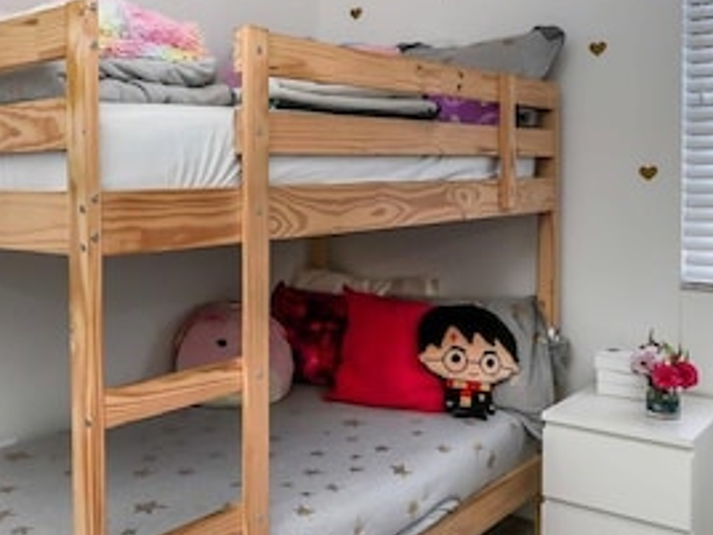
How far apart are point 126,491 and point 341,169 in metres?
0.90

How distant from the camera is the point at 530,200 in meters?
2.88

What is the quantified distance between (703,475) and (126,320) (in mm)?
1754

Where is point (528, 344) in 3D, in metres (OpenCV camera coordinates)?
(0.54, 0.26, 2.91)

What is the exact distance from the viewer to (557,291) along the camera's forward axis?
3103 mm

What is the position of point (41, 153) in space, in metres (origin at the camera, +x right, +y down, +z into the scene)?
(-0.53, -0.19, 1.40)

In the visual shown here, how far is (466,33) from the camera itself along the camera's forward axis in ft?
10.7

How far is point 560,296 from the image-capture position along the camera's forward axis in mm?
3110

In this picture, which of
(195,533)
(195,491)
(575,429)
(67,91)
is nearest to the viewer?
(67,91)

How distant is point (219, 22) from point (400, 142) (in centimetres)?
130

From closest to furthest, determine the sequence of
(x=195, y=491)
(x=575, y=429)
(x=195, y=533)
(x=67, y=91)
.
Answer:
(x=67, y=91)
(x=195, y=533)
(x=195, y=491)
(x=575, y=429)

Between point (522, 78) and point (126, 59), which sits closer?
point (126, 59)

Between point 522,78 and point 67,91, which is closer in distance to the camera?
point 67,91

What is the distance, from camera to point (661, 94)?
289 centimetres

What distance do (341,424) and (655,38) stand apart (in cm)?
154

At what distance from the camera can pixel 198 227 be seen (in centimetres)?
153

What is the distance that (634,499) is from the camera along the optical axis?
248cm

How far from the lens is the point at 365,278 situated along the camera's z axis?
11.0 feet

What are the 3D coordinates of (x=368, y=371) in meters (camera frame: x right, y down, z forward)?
(0.03, 0.34, 2.84)

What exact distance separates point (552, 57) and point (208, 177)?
1.75m

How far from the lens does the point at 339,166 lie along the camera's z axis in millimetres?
1954

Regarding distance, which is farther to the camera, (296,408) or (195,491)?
(296,408)

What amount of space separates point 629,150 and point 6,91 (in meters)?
2.05
